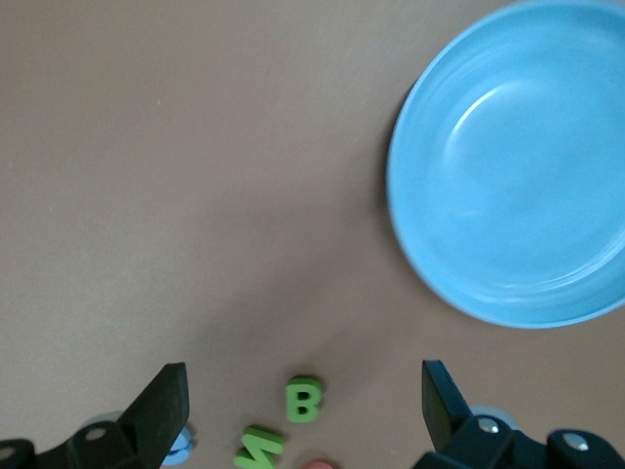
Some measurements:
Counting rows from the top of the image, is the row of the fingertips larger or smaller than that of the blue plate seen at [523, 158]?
The row number is larger for the fingertips.
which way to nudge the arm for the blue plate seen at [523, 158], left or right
From what I can see, right.
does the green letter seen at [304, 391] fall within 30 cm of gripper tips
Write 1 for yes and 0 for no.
1
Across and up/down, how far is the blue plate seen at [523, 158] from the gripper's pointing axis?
The gripper should go 13.7 cm to the right and 9.1 cm up.
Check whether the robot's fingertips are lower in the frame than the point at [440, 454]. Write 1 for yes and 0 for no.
0.
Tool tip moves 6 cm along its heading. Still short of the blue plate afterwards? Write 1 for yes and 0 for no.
1
